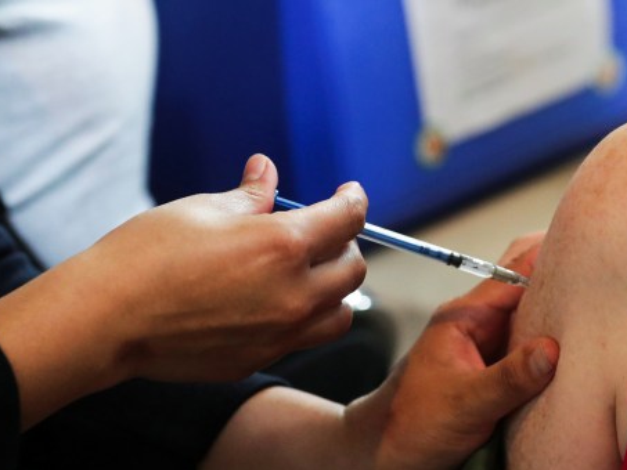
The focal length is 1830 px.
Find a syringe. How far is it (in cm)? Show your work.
Location: (431, 250)
Opposite edges: (276, 201), (525, 284)
Size in pixels = √((525 − 276)² + (284 − 201)²) = 262 px
Real size ≈ 11.5 cm
Depth = focal length × real size ÷ size in pixels = 1830 × 11.5 ÷ 262 = 80.3 cm
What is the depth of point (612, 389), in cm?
70.8
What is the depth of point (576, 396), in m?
0.722
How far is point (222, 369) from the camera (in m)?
0.786
